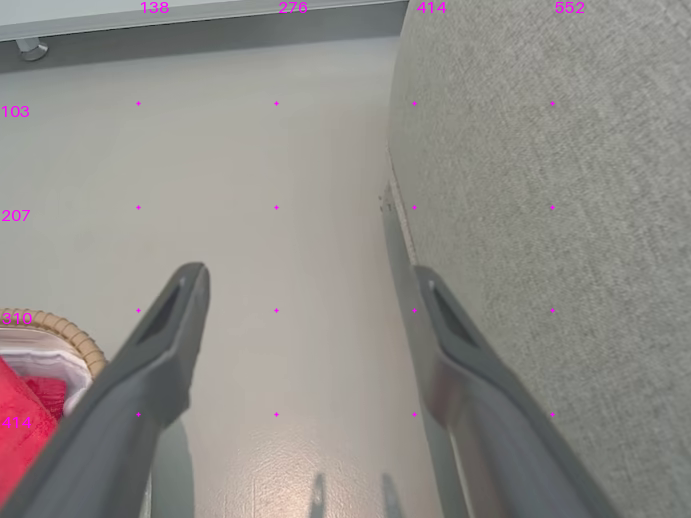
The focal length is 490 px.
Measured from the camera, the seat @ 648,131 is 148 mm away.
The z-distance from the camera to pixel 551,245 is 174 mm.
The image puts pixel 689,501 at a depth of 130 mm.
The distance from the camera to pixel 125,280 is 450 mm.
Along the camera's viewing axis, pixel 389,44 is 620 mm out.
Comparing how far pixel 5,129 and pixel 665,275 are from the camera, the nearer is pixel 665,275.
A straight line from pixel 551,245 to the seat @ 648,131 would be 45 mm long.
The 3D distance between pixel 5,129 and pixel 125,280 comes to 281 mm.
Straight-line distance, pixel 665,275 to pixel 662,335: 16 mm.
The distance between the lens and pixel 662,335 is 138 mm.
